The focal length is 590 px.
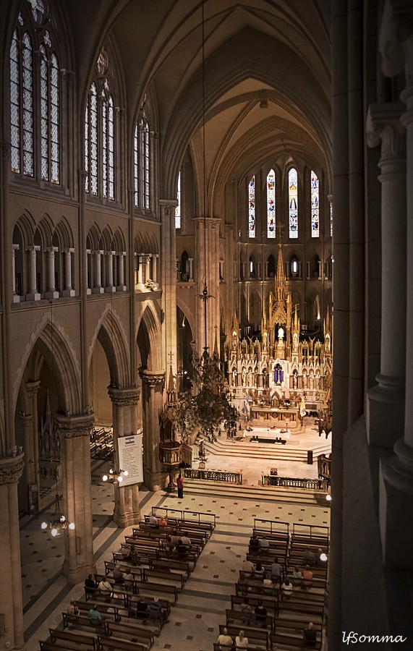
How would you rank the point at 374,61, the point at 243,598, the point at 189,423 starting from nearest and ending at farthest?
the point at 374,61 < the point at 243,598 < the point at 189,423

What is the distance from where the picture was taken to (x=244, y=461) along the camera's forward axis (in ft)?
93.5

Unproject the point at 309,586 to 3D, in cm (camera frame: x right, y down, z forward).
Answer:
(282, 718, 1631)

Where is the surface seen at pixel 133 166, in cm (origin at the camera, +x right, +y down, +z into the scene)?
(-284, -621, 2312)

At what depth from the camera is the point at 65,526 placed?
1695cm

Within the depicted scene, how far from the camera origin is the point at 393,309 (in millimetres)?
5070

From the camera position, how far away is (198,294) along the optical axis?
34406mm

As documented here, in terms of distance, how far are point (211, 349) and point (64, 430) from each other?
16980mm

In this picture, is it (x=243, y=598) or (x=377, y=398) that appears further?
(x=243, y=598)

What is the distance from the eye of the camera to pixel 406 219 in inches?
192

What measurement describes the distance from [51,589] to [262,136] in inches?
1178

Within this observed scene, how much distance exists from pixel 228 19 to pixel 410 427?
23686 millimetres

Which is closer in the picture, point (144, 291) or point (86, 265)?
point (86, 265)

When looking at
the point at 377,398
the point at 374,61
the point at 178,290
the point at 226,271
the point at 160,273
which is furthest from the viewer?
the point at 226,271

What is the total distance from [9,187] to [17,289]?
354 centimetres

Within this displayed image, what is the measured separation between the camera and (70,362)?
18.3 metres

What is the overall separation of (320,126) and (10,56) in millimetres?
13830

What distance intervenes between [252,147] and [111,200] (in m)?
20.4

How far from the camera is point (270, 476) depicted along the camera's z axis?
82.8 feet

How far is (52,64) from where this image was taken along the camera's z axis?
1745 cm

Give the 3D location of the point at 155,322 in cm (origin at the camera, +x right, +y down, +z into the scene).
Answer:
(-228, -11, 2642)

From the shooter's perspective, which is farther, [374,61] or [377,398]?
[374,61]

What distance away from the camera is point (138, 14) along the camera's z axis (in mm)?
20703
